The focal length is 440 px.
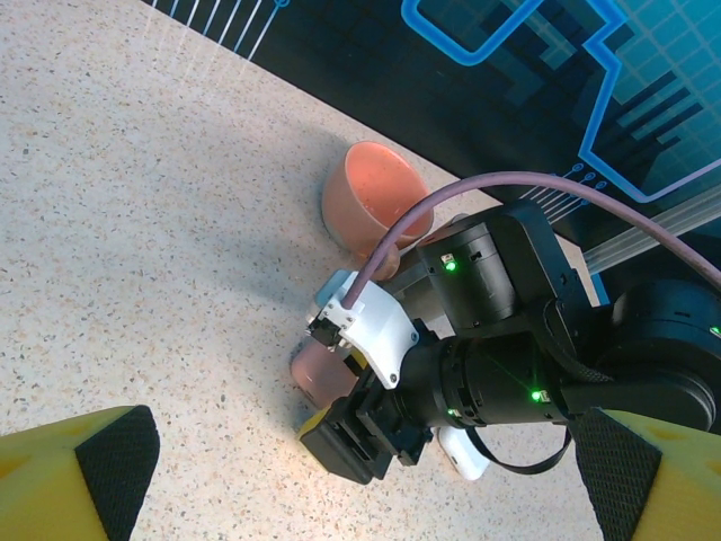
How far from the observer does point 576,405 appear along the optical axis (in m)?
0.21

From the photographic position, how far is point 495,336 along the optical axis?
248 mm

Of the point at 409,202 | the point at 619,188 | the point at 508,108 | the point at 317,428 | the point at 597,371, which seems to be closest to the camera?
the point at 597,371

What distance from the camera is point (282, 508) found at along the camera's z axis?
1.034ft

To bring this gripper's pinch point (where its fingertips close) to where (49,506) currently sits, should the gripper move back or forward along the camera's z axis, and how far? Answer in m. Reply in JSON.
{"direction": "back", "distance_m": 0.028}

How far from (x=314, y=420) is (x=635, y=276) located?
807mm

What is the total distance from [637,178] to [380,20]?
1.730ft

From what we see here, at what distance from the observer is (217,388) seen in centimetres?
32.8

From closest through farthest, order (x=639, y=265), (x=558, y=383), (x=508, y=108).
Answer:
(x=558, y=383), (x=508, y=108), (x=639, y=265)

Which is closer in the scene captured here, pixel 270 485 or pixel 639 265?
pixel 270 485

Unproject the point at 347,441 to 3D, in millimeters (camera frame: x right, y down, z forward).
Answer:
(-9, 115, 295)

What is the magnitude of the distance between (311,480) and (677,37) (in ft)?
2.14

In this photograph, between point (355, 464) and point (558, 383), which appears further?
point (355, 464)

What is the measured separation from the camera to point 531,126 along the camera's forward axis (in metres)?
0.64

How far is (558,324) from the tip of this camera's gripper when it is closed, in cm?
15.7

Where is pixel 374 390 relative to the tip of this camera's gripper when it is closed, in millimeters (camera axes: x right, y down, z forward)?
(8, 45, 195)

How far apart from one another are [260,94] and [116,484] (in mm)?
502

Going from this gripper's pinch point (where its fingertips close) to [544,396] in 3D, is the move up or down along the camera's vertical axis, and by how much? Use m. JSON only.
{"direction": "down", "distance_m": 0.032}

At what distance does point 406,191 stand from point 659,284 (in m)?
0.30

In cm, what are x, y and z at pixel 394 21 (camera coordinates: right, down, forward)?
(4.0, -28.7, 50.4)

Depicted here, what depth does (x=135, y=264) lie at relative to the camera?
33.3cm

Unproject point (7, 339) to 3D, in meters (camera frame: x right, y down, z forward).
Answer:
(-0.215, 0.043, 0.264)

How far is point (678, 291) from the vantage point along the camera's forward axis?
21.7 cm

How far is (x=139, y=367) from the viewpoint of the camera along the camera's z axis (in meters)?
0.30

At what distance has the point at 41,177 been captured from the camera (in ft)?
1.05

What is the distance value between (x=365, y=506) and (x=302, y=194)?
30.8cm

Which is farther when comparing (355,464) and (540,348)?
(355,464)
